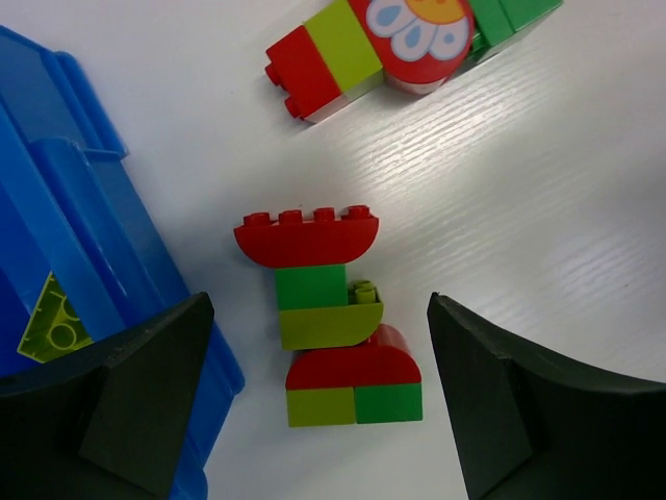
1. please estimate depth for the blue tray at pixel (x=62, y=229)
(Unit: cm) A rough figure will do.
13
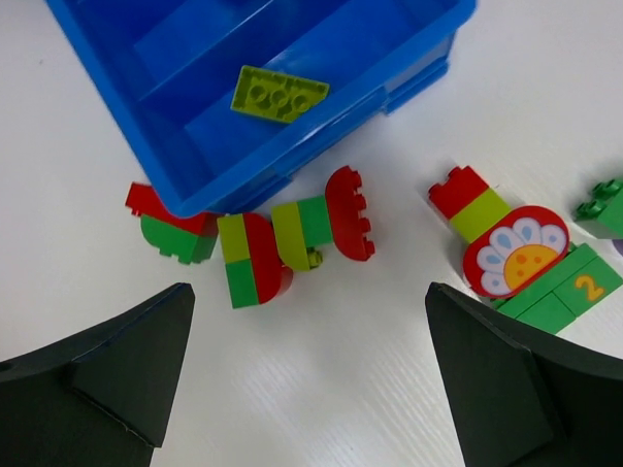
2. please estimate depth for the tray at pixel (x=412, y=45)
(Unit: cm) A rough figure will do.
21
